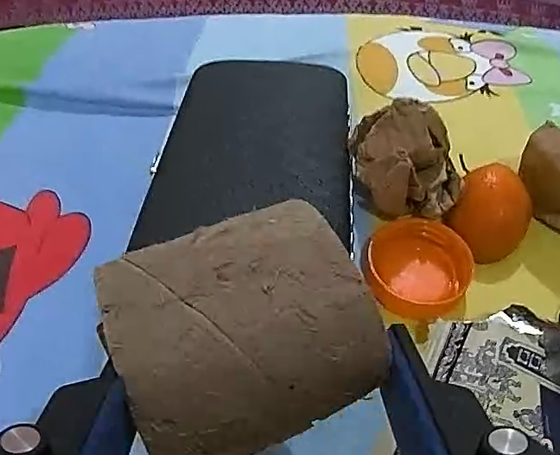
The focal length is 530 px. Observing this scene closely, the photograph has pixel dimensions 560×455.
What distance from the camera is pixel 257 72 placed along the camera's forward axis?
0.26 meters

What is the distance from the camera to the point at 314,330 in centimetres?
10.4

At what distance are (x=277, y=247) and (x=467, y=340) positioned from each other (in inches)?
3.22

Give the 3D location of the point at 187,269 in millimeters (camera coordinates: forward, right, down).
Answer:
(112, -20, 9)

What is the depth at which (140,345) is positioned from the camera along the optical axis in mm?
100

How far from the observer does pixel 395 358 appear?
105 mm

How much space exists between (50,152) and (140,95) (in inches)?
2.31

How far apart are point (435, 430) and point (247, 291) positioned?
0.05 metres

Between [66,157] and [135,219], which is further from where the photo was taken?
[66,157]

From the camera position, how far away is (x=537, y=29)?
1.087ft

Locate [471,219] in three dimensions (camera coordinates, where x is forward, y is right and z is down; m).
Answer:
(0.197, 0.074, -0.003)

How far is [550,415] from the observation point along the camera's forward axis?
140 millimetres

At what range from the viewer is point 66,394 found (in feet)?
0.29

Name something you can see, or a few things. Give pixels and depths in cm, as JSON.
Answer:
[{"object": "brown cardboard roll", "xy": [241, 336], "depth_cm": 10.2}, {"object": "cartoon-print tabletop", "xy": [55, 90], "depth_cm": 28.3}]

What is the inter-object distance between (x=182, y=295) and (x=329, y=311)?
30 mm

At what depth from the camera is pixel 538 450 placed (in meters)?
0.07

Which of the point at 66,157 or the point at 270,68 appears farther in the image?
the point at 270,68

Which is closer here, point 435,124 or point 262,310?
point 262,310
